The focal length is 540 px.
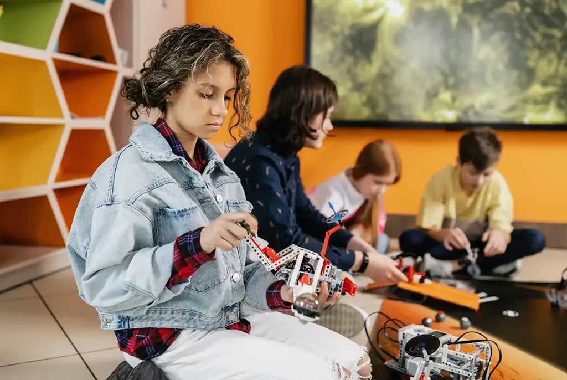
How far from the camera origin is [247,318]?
1078 mm

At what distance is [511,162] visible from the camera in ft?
9.43

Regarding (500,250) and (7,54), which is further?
(500,250)

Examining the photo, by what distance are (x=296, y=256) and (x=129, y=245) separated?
0.87ft

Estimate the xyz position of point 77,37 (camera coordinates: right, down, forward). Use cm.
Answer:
(-91, -67, 237)

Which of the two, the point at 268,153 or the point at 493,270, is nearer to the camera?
the point at 268,153

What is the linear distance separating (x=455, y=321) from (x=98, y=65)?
1658mm

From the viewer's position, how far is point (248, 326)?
3.40 ft

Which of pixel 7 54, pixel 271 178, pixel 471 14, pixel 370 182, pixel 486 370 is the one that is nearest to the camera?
pixel 486 370

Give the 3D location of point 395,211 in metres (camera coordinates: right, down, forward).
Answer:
(0.62, 0.12, 2.98)

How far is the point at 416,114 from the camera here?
9.36ft

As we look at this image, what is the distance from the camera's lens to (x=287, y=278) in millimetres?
907

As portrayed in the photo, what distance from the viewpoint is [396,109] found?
9.39 ft

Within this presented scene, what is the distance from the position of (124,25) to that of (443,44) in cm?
159

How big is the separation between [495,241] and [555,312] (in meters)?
0.47

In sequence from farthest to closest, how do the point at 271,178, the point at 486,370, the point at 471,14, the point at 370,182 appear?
the point at 471,14 → the point at 370,182 → the point at 271,178 → the point at 486,370

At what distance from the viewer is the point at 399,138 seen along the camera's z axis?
115 inches

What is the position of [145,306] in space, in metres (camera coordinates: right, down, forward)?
(-0.22, 0.19, 0.87)

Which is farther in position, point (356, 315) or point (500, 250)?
point (500, 250)

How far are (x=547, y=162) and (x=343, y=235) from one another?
5.64 ft

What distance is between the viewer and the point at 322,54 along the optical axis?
2.88 meters

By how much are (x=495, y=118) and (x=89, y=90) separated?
201 cm

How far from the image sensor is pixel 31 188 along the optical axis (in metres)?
1.90
